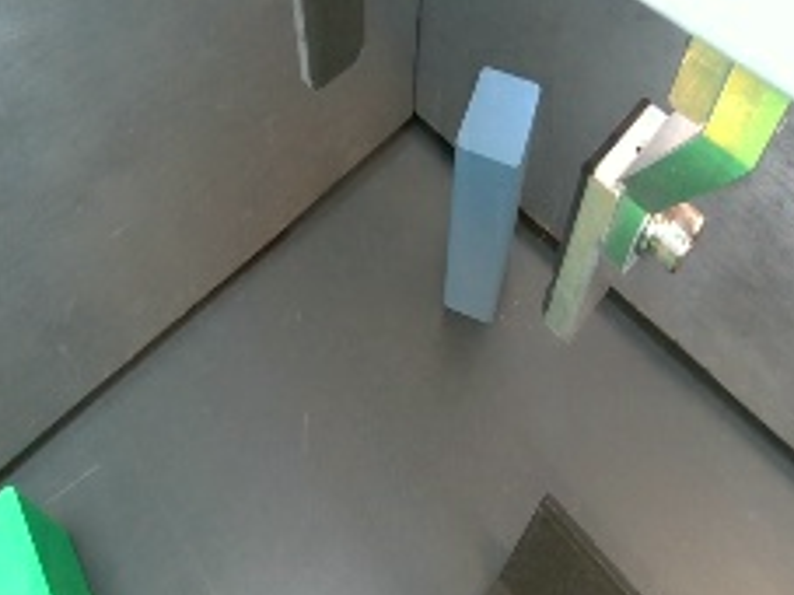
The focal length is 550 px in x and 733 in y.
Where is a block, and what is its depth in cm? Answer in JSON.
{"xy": [494, 134], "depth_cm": 26.6}
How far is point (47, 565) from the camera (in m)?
0.229
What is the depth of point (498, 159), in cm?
25.8
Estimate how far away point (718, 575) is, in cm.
26.8
